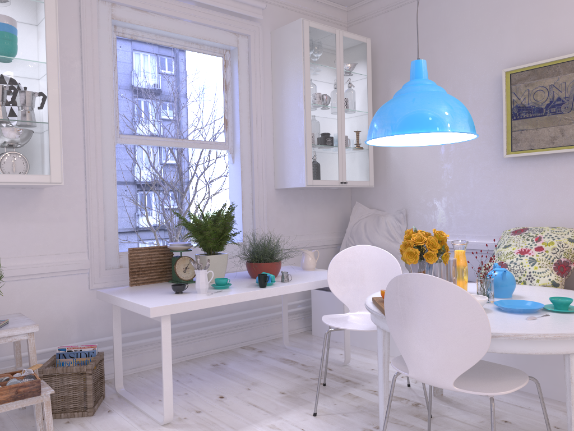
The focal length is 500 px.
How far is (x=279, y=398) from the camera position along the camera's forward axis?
111 inches

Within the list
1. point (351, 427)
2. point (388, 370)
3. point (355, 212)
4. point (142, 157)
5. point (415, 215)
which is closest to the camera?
point (388, 370)

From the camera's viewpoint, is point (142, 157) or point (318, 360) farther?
point (142, 157)

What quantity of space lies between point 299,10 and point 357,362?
298cm

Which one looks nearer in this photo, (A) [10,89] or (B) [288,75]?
(A) [10,89]

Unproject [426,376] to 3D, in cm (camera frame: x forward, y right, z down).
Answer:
(179, 50, 58)

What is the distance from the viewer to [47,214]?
3038 millimetres

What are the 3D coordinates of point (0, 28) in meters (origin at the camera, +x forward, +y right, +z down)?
(2.52, -1.45, -0.95)

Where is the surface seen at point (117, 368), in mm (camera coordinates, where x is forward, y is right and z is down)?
(2983, -1014, 917)

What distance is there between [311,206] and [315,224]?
17 centimetres

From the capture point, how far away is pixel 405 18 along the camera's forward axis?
14.0 feet

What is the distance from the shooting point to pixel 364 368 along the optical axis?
3.30m

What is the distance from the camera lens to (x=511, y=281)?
2.34m

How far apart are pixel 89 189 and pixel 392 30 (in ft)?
9.44

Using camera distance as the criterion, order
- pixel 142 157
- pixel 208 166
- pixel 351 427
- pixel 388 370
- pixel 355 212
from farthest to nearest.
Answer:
pixel 142 157 > pixel 208 166 > pixel 355 212 > pixel 351 427 > pixel 388 370

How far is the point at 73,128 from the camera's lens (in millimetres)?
3133

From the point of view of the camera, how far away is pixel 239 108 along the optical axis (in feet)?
13.1

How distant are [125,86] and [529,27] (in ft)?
9.38

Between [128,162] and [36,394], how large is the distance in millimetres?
4910

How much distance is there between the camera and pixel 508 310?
2051 mm

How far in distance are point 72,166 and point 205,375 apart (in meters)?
1.58

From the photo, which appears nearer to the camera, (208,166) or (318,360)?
(318,360)

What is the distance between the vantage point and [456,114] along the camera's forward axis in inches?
91.8
